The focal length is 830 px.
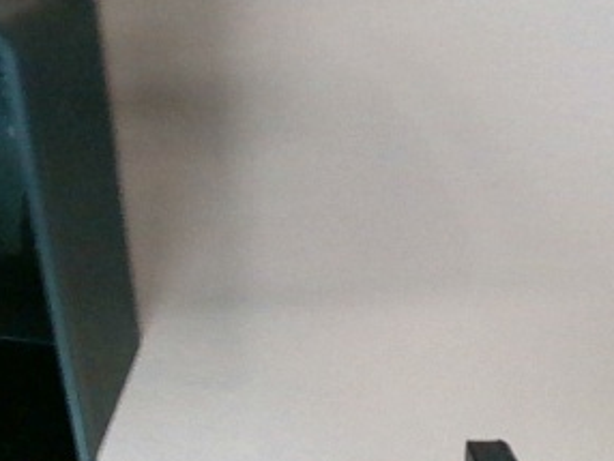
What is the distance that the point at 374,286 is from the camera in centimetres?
45.6

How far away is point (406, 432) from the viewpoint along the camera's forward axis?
507 mm

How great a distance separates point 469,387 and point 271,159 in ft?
0.57

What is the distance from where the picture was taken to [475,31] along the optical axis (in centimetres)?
37.1

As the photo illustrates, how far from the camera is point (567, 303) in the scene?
439mm

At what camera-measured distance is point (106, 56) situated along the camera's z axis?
409 millimetres

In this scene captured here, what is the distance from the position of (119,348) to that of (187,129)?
12.8 centimetres

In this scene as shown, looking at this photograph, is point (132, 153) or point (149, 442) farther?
point (149, 442)

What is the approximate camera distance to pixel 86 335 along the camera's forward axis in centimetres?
39.5

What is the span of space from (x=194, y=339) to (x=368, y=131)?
0.573ft

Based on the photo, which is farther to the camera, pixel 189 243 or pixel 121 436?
pixel 121 436

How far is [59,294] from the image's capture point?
0.35 metres

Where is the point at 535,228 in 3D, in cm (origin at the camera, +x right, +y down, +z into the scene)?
(11.3, -0.2, 42.0)

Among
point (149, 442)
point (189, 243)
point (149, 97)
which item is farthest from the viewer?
point (149, 442)

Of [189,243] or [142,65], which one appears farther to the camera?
[189,243]

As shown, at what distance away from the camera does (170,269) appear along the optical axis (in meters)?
0.47

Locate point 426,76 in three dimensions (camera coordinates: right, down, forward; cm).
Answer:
(5.5, -7.3, 38.7)

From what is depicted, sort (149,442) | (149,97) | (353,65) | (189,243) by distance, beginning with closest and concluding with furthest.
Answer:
(353,65)
(149,97)
(189,243)
(149,442)

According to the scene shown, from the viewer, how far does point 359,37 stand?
1.255ft

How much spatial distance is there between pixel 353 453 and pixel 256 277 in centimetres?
13.6

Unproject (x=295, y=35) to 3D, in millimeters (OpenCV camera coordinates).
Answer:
(-6, -93, 388)

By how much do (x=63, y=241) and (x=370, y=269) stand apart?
17.0 centimetres

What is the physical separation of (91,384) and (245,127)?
14.7 cm
